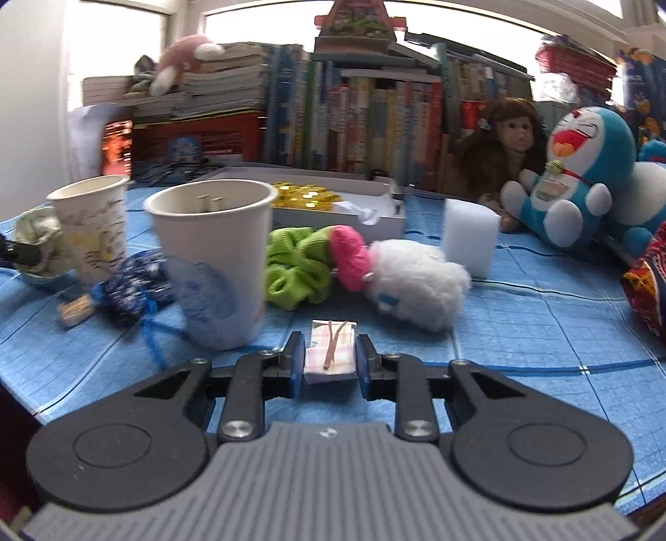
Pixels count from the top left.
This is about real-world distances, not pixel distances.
- est. distance the spot at 298,75 to the spot at 234,390: 63.4 centimeters.
- measured depth of the spot at 451,70: 52.7 centimeters.
- distance between the spot at 134,198 and the spot at 314,253: 42.7 centimeters.
- point-to-point distance the spot at 451,70–the spot at 94,133: 82.5 centimeters.
- the spot at 314,253 vs the spot at 134,198 nearer: The spot at 314,253.
- the spot at 94,133 z distance from camera: 53.3 centimeters.
